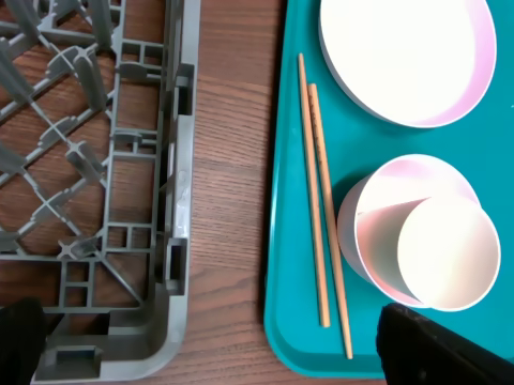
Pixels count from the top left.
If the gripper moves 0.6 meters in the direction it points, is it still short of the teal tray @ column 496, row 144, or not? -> no
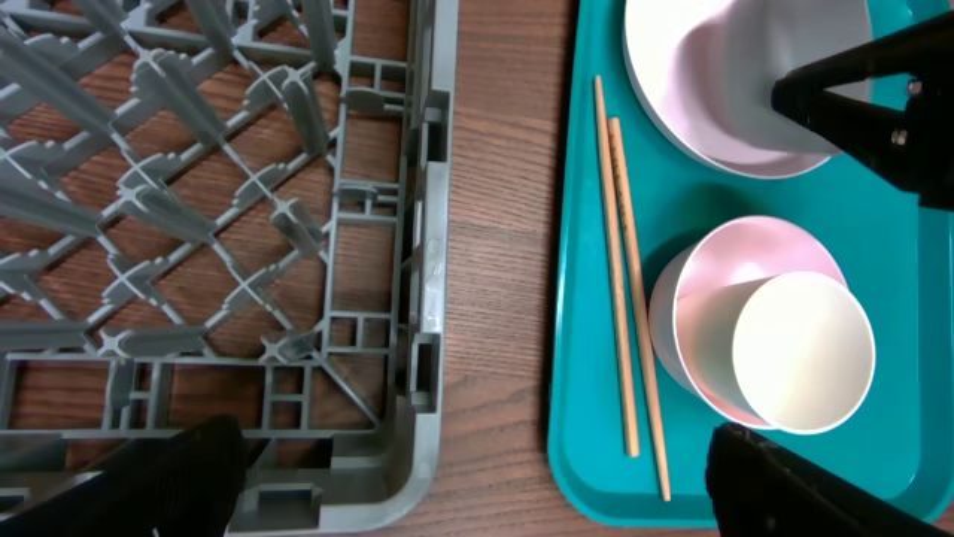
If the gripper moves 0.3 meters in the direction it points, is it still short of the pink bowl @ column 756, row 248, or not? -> no
